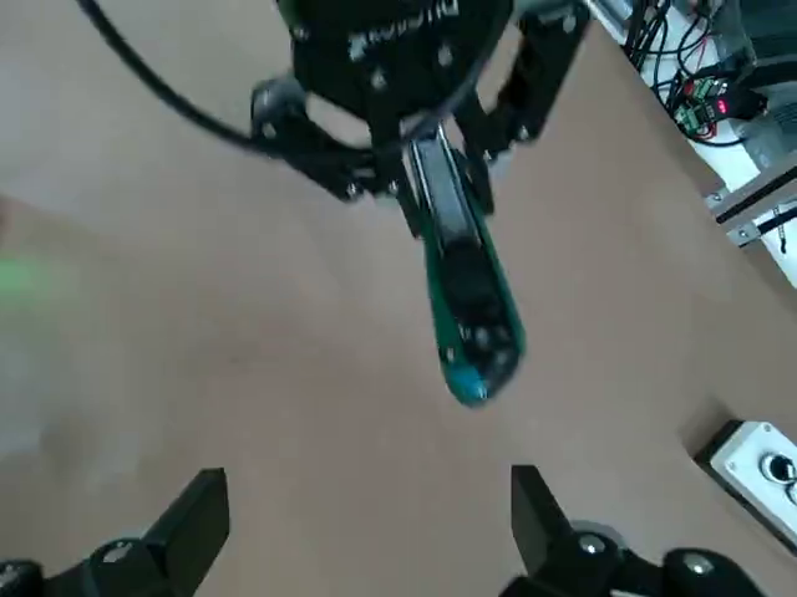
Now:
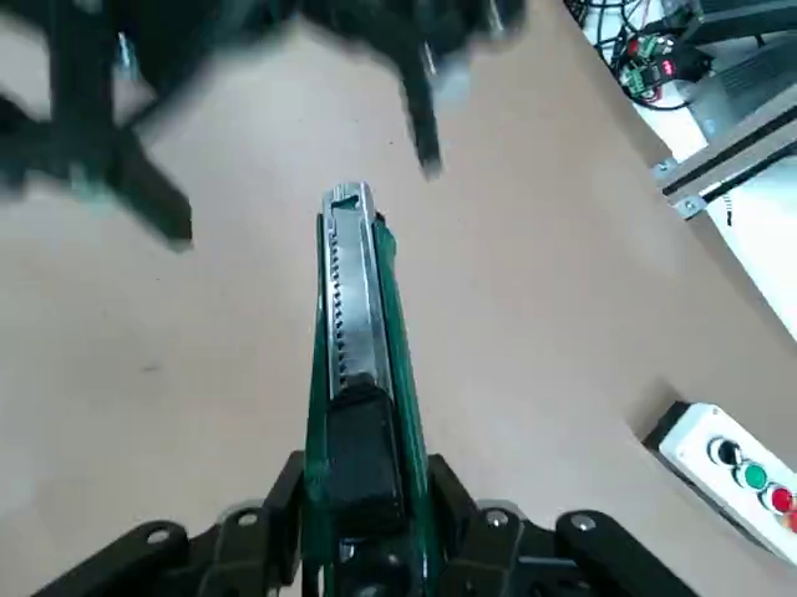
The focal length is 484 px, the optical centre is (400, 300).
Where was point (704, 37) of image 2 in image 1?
[758, 80]
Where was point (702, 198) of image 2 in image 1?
[757, 228]
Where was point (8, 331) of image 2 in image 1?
[127, 321]
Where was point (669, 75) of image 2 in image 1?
[723, 113]
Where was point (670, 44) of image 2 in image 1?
[725, 86]
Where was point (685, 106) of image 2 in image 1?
[740, 142]
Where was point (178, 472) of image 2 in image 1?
[258, 452]
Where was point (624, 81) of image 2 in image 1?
[679, 119]
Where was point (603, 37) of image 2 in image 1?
[659, 80]
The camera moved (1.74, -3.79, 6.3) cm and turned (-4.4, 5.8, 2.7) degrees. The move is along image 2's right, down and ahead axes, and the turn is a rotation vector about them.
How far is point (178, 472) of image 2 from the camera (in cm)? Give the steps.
Match in image 1: (258, 452)
Lens distortion: small
Without the rotation = (258, 452) rotated by (4.4, -5.8, -2.7) degrees = (213, 424)
Parallax in y = 424 − 472 = -48 px
Pixels from centre = 424 − 300 = 124 px
Depth = (focal length × move down − pixels from centre × move ahead) / parallax = (484 × (-3.79) − 124 × 6.3) / (-48) = (-1834.36 − 781.2) / (-48) = -2615.56 / (-48) = 54.5 cm
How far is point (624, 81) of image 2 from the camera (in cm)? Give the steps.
Match in image 1: (679, 119)
Lens distortion: small
Without the rotation = (679, 119) rotated by (4.4, -5.8, -2.7) degrees = (616, 74)
Parallax in x = 616 − 624 = -8 px, too small to triangulate
Estimated depth ≈ 63.7 cm
